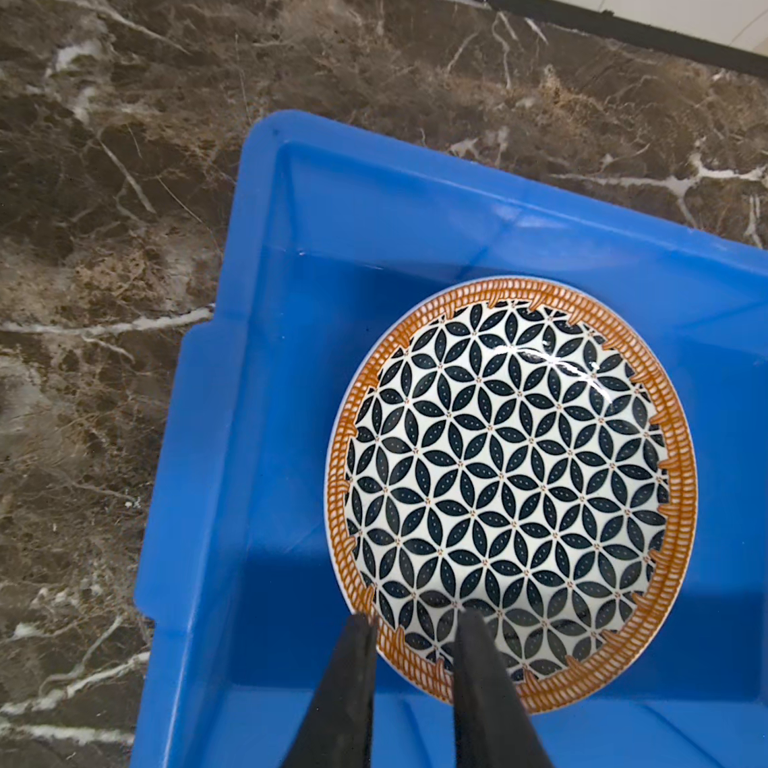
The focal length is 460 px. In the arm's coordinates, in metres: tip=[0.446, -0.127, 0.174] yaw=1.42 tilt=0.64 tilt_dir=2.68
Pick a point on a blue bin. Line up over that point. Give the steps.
Blue bin: at (220, 412)
Going straight down, the gripper lands at: (351, 537)
Gap right in the picture ≈ -0.049 m
Gap up in the picture ≈ 0.049 m
Picture right, in the arm's axes = (cos(yaw), sin(yaw)) = (cos(1.42), sin(1.42)) = (0.150, 0.989)
Picture up, in the arm's axes = (-sin(yaw), cos(yaw)) = (-0.989, 0.150)
Move = gap right · picture right + gap up · picture up = -0.049 · (0.150, 0.989) + 0.049 · (-0.989, 0.150) = (-0.056, -0.041) m
Target = tip + move = (0.446, -0.127) + (-0.056, -0.041) = (0.390, -0.168) m
Distance to move = √((-0.056)² + (-0.041)²) = 0.069 m
Lined up before the move (within 0.02 m)? 0.069 ≥ 0.02, so no
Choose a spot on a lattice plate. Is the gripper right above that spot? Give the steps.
Lattice plate: at (507, 483)
Going straight down, the gripper lands at: (351, 537)
Gap right in the picture ≈ 0.085 m
Gap up in the picture ≈ 0.021 m
Picture right, in the arm's axes = (cos(yaw), sin(yaw)) = (cos(1.42), sin(1.42)) = (0.150, 0.989)
Picture up, in the arm's axes = (-sin(yaw), cos(yaw)) = (-0.989, 0.150)
Move = gap right · picture right + gap up · picture up = 0.085 · (0.150, 0.989) + 0.021 · (-0.989, 0.150) = (-0.008, 0.087) m
Target = tip + move = (0.446, -0.127) + (-0.008, 0.087) = (0.438, -0.040) m
Distance to move = √((-0.008)² + 0.087²) = 0.087 m
Lined up (within 0.02 m)? 0.087 ≥ 0.02, so no
